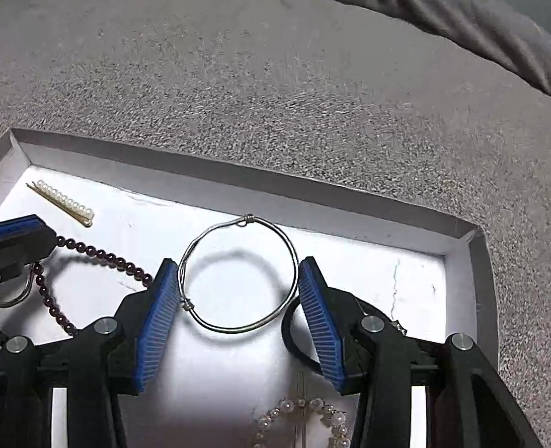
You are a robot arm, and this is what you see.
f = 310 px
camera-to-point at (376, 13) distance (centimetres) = 39.4
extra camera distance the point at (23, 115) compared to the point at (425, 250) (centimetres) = 3.4
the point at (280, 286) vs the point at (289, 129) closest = point at (280, 286)
